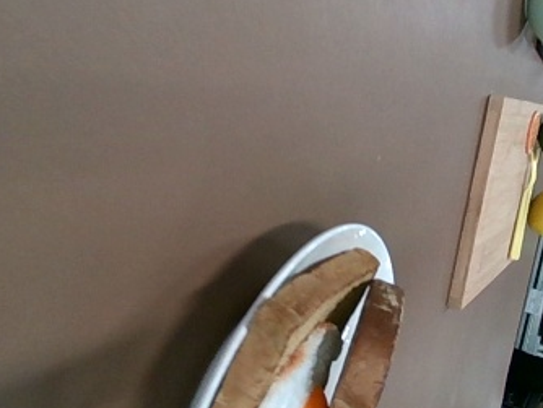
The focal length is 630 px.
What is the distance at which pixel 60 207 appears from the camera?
0.200 meters

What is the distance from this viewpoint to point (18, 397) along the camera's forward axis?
0.664ft

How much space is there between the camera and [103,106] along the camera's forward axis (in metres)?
0.204

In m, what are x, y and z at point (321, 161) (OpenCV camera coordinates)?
(0.028, -0.023, 0.344)

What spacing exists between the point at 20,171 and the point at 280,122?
14.1cm

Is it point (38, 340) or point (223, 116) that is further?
point (223, 116)

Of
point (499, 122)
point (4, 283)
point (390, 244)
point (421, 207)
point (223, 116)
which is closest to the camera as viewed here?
point (4, 283)

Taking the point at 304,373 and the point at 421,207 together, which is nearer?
the point at 304,373

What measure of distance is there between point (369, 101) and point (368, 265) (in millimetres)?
116

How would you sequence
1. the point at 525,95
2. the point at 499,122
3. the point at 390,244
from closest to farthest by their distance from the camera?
1. the point at 390,244
2. the point at 499,122
3. the point at 525,95

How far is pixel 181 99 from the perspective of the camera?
23.5 centimetres

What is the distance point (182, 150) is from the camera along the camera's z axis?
243mm

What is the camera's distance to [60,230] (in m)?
0.202

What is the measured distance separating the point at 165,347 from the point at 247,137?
9.5 centimetres

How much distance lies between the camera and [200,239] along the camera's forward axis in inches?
10.45

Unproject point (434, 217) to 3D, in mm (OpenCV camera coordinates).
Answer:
(149, 12, 565)

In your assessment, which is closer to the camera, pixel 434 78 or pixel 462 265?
pixel 434 78

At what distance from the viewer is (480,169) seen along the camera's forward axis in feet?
2.157

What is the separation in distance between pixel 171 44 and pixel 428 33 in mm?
273

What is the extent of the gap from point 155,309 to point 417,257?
34.3 centimetres

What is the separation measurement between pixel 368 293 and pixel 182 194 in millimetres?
106

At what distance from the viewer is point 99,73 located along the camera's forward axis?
201 mm

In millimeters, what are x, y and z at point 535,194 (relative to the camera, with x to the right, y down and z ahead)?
(455, -17, 1048)
